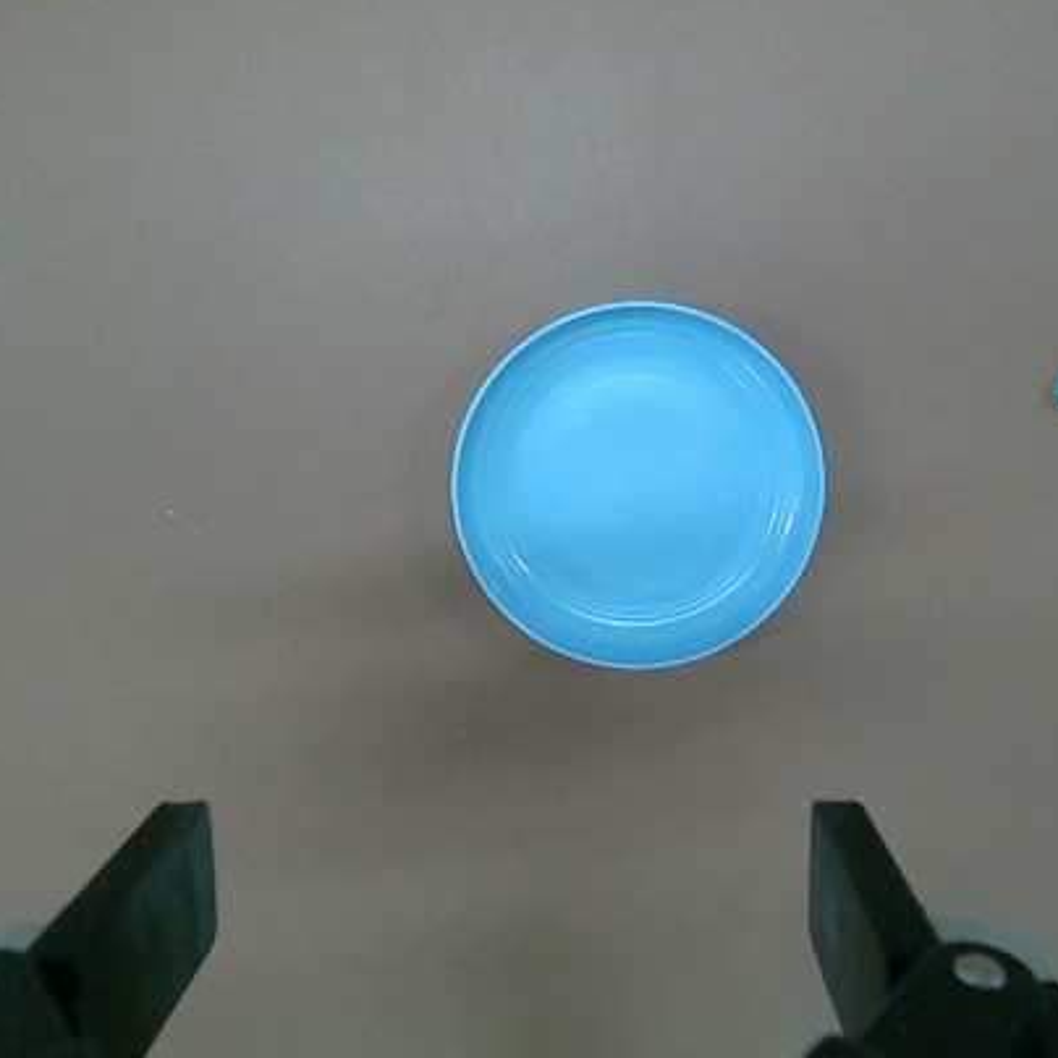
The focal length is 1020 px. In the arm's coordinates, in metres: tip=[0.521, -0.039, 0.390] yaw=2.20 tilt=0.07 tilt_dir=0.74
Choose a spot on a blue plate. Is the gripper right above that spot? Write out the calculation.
Blue plate: pixel (637, 488)
Spot straight below the gripper: (555, 444)
Offset right in the picture: about 0.045 m
Offset up in the picture: about -0.025 m
Picture right, in the arm's axes = (cos(yaw), sin(yaw)) = (cos(2.20), sin(2.20)) = (-0.589, 0.808)
Picture up, in the arm's axes = (-sin(yaw), cos(yaw)) = (-0.808, -0.589)
Move = offset right * picture right + offset up * picture up = 0.045 * (-0.589, 0.808) + (-0.025) * (-0.808, -0.589) = (-0.006, 0.051) m
Goal = tip + move = (0.521, -0.039) + (-0.006, 0.051) = (0.515, 0.012) m
Distance to move = sqrt((-0.006)^2 + 0.051^2) = 0.051 m
Lined up (within 0.02 m)? 0.051 >= 0.02, so no
